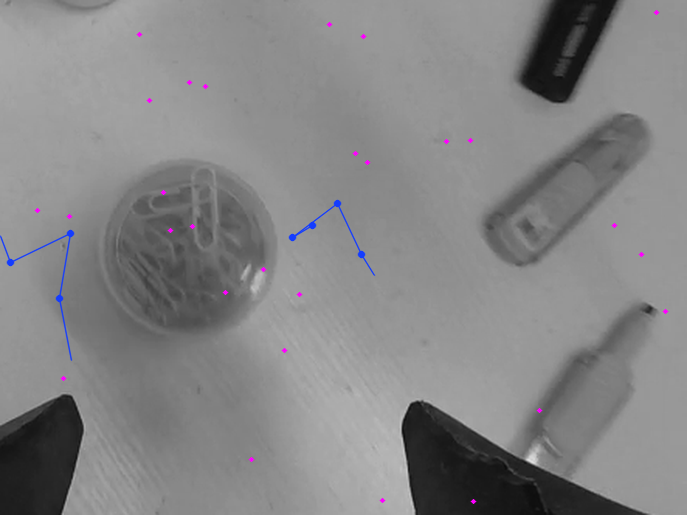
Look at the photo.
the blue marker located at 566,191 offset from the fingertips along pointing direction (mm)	133
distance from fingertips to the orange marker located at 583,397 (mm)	182
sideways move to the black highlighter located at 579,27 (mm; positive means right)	138
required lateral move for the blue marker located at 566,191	right
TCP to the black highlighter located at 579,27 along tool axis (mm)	186
